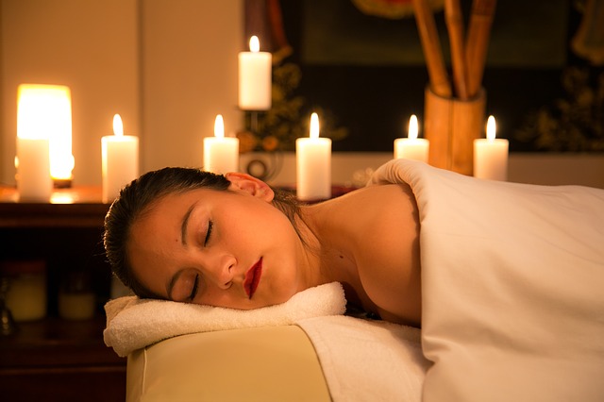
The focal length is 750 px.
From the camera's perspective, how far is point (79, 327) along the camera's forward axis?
1.78 m

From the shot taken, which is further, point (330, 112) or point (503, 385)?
point (330, 112)

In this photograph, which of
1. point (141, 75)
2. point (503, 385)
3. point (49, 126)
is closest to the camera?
point (503, 385)

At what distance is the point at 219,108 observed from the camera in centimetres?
241

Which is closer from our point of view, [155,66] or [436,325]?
[436,325]

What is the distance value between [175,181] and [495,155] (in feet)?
2.98

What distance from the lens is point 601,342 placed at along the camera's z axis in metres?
0.92

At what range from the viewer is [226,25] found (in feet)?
7.83

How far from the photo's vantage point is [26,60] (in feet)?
7.39

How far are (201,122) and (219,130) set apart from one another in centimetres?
62

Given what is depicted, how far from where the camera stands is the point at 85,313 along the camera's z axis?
6.07 feet

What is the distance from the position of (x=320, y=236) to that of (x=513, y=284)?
41 cm

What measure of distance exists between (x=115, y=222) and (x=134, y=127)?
1170 mm

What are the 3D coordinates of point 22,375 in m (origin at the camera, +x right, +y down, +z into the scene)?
(-0.62, 0.39, 1.65)

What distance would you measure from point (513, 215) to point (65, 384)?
1.13 metres

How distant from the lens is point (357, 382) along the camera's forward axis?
2.75 ft

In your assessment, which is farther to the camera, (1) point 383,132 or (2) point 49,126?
(1) point 383,132

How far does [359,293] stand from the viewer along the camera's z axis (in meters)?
1.23

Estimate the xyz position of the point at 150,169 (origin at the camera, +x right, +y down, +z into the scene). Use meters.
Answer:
(-0.48, -0.10, 2.39)

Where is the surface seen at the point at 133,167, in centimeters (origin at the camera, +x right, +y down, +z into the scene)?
(-38, -8, 169)

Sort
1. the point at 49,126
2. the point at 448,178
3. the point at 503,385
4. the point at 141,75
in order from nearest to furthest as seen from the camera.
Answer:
1. the point at 503,385
2. the point at 448,178
3. the point at 49,126
4. the point at 141,75

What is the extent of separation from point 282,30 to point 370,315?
56.2 inches

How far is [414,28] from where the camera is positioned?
2480 mm
